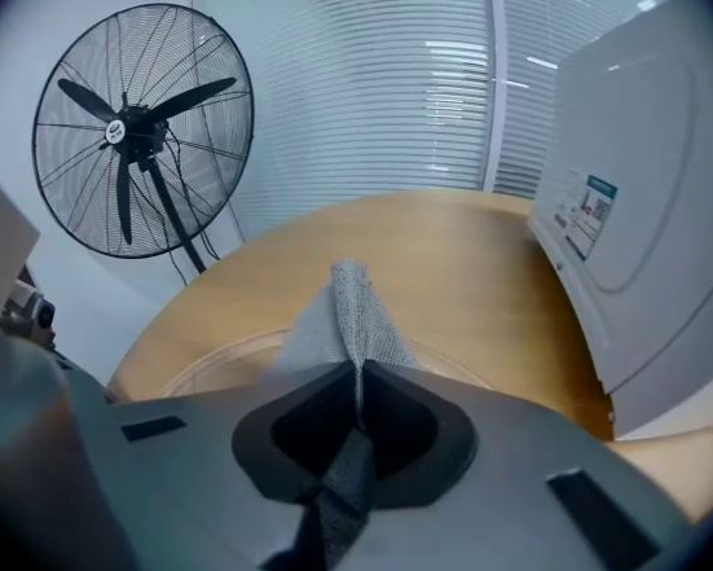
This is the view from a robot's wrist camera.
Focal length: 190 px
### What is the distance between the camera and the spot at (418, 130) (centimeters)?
44.8 cm

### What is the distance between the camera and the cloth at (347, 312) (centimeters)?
11.6 cm

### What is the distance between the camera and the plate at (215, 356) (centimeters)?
12.9 cm

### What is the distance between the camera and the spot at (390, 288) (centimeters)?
18.5 cm

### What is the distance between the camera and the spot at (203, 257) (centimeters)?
70.0 cm

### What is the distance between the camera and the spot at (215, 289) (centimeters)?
20.0 cm

